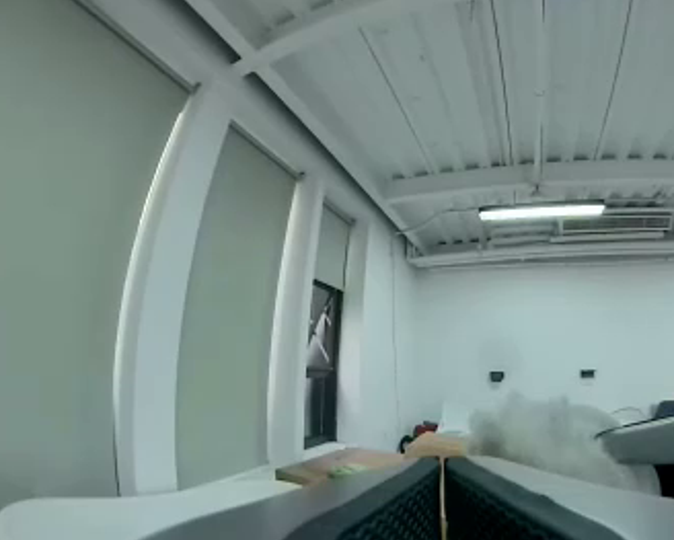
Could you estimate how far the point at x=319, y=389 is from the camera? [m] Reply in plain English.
The point at x=319, y=389 sits about 2.76 metres away.

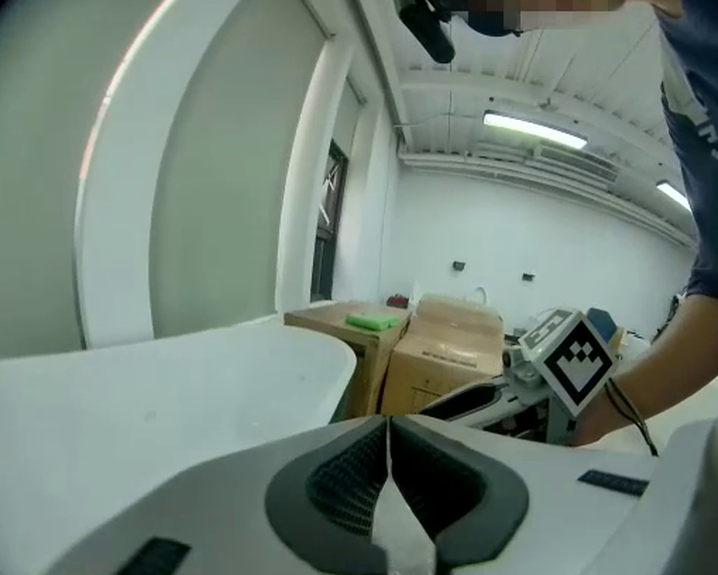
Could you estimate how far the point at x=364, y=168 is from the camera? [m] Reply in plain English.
The point at x=364, y=168 sits about 1.99 metres away.

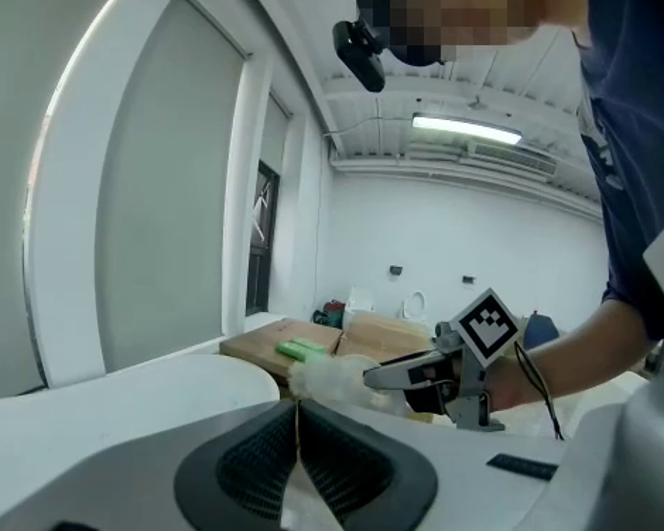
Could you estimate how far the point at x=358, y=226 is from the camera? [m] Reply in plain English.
The point at x=358, y=226 sits about 3.43 metres away.

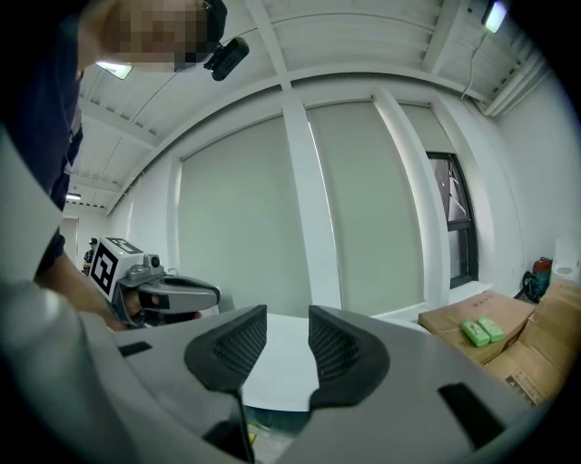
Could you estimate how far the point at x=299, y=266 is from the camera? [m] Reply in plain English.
The point at x=299, y=266 sits about 1.07 metres away.

